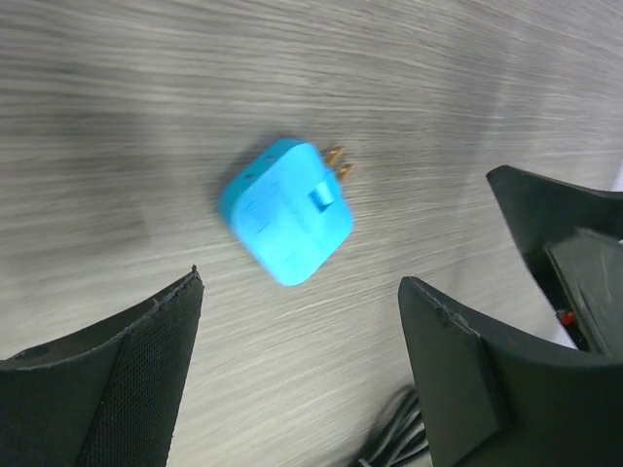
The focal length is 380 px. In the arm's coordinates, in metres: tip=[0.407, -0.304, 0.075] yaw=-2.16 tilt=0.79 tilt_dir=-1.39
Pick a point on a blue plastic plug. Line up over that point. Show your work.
Blue plastic plug: pixel (284, 208)
Spot straight below the gripper: (255, 250)
Offset right in the picture ≈ 0.016 m
Offset up in the picture ≈ 0.018 m
Picture right, in the arm's axes = (cos(yaw), sin(yaw)) = (cos(-2.16), sin(-2.16)) = (-0.556, -0.831)
Picture up, in the arm's axes = (-sin(yaw), cos(yaw)) = (0.831, -0.556)
Move = offset right × picture right + offset up × picture up = 0.016 × (-0.556, -0.831) + 0.018 × (0.831, -0.556) = (0.006, -0.023) m
Goal = tip + move = (0.407, -0.304) + (0.006, -0.023) = (0.413, -0.327) m
Distance to move = √(0.006² + (-0.023)²) = 0.024 m
Lined up to begin with (within 0.02 m)? 0.024 ≥ 0.02, so no
